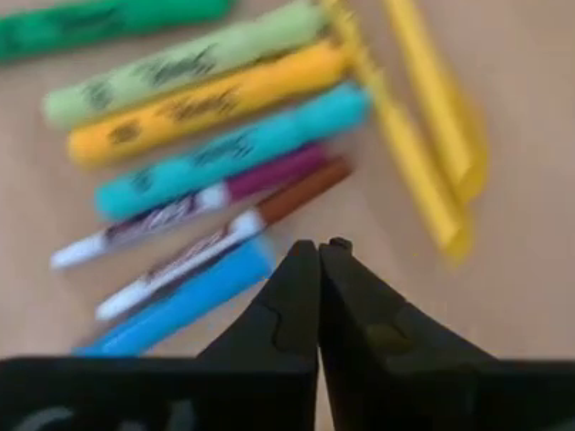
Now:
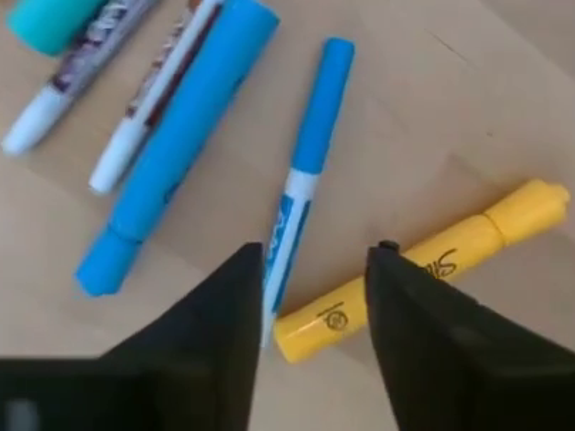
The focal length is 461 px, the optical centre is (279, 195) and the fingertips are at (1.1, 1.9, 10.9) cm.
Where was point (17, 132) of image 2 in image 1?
[66, 254]
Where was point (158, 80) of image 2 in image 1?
[177, 269]
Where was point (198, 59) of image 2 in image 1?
[211, 269]
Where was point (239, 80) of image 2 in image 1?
[232, 296]
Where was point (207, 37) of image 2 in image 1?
[222, 258]
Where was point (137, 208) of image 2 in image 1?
[123, 346]
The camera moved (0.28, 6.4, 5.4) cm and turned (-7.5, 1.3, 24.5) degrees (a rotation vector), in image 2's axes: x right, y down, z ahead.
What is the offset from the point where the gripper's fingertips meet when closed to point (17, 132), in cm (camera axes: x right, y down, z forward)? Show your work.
Match in image 1: (66, 254)
Lens distortion: small
Corrected for the turn = (66, 254) rotated by (7.5, -1.3, -24.5) degrees = (89, 280)
Shift in y = 280 - 132 = 148 px
Pixels from centre = 280 - 195 = 85 px
Depth = (focal length × move down - pixels from centre × move ahead) / shift = (461 × 6.4 - 85 × 5.4) / 148 = (2950.4 - 459) / 148 = 2491.4 / 148 = 16.8 cm
Right of the camera = (x - centre x) × depth / focal length = (17 - 279) × 16.8 / 461 = -9.5 cm
Down from the camera = (y - centre y) × depth / focal length = (132 - 195) × 16.8 / 461 = -2.3 cm
Offset = (right, down, depth) - fingertips = (-9.5, -2.3, 16.8) - (1.1, 1.9, 10.9) = (-10.6, -4.2, 5.9) cm
Between the fingers? no
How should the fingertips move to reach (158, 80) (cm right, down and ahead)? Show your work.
Match in image 1: (177, 269)
Lens distortion: small
Corrected for the turn = (177, 269) rotated by (7.5, -1.3, -24.5) degrees = (195, 247)
Shift in y = 247 - 80 = 167 px
Pixels from centre = 247 - 195 = 52 px
Depth = (focal length × move down - pixels from centre × move ahead) / shift = (461 × 6.4 - 52 × 5.4) / 167 = (2950.4 - 280.8) / 167 = 2669.6 / 167 = 16.0 cm
Right of the camera = (x - centre x) × depth / focal length = (158 - 279) × 16.0 / 461 = -4.2 cm
Down from the camera = (y - centre y) × depth / focal length = (80 - 195) × 16.0 / 461 = -4.0 cm
Offset = (right, down, depth) - fingertips = (-4.2, -4.0, 16.0) - (1.1, 1.9, 10.9) = (-5.3, -5.9, 5.1) cm
Between the fingers? no
